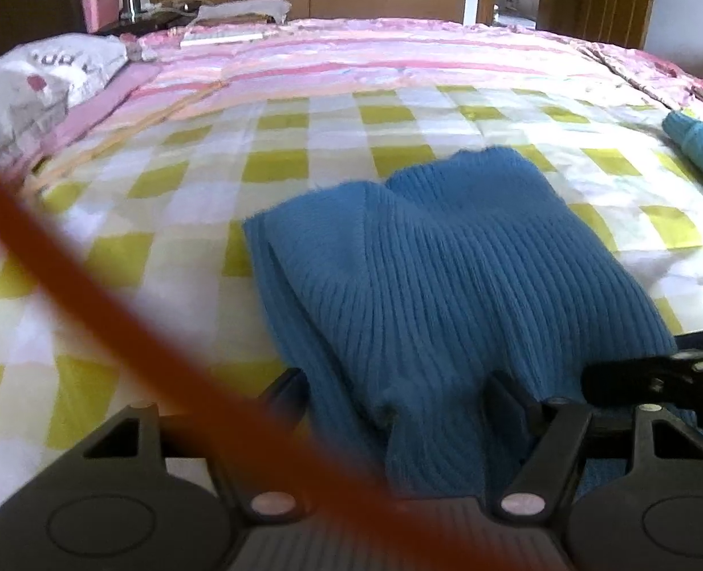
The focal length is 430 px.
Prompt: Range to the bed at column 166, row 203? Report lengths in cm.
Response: roughly 31.0 centimeters

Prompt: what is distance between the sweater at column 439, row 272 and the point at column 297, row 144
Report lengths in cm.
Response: roughly 26.6 centimeters

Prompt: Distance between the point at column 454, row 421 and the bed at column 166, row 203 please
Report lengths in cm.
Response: roughly 27.7 centimeters

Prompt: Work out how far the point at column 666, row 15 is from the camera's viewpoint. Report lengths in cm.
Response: roughly 155.3 centimeters

